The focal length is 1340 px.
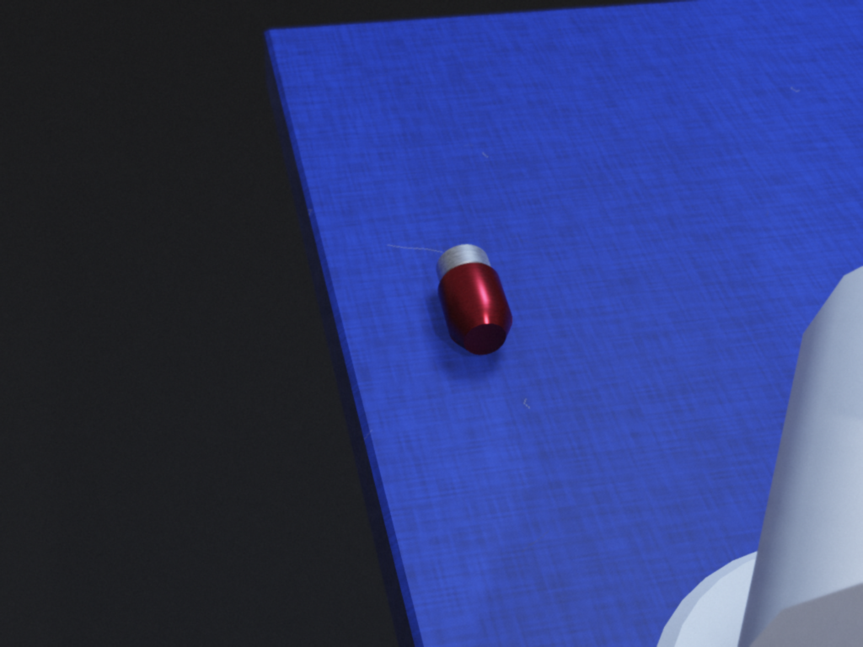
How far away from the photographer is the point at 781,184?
517 millimetres

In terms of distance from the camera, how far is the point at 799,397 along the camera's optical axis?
278mm

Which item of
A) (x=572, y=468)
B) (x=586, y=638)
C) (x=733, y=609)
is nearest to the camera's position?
(x=733, y=609)

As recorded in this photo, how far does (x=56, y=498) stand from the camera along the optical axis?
143.0 centimetres

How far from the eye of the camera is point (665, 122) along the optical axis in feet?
1.788

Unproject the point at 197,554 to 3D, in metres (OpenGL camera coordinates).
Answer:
(-0.242, -0.239, -1.384)

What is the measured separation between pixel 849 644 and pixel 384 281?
0.264 m

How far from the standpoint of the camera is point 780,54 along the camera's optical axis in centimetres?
58.9

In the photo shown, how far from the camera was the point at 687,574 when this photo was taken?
1.235 ft

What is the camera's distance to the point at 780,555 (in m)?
0.238

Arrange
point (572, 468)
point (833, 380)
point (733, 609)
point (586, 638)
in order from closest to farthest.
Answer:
point (833, 380)
point (733, 609)
point (586, 638)
point (572, 468)

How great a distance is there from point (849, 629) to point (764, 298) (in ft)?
0.845

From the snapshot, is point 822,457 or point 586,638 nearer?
point 822,457

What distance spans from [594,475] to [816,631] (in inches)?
7.07

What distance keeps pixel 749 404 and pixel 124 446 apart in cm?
115.5

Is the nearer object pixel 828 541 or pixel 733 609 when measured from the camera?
pixel 828 541

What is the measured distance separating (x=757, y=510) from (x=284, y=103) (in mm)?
259

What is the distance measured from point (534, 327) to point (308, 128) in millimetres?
140

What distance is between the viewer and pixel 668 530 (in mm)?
388

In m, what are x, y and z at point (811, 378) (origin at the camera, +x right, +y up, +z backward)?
(0.078, -0.011, -0.275)

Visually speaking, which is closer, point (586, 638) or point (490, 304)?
point (586, 638)

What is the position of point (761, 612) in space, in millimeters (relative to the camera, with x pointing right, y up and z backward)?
(57, -50, -233)

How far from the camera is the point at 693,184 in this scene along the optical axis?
0.514m
